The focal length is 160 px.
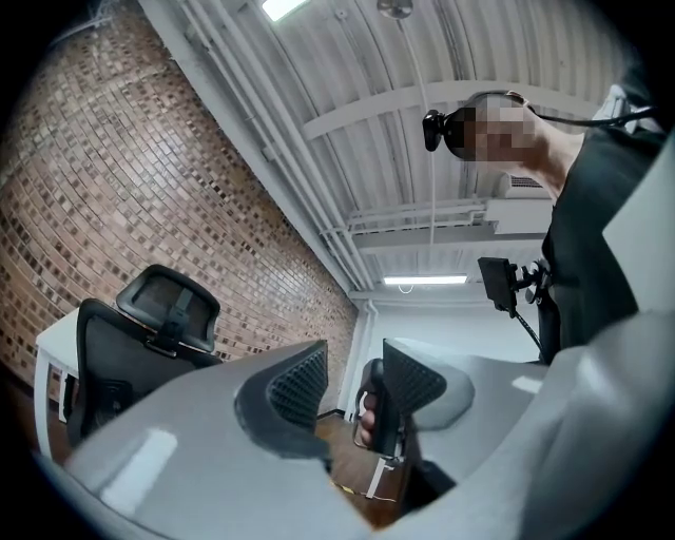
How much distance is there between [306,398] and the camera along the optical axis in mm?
87

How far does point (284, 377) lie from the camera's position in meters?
0.070
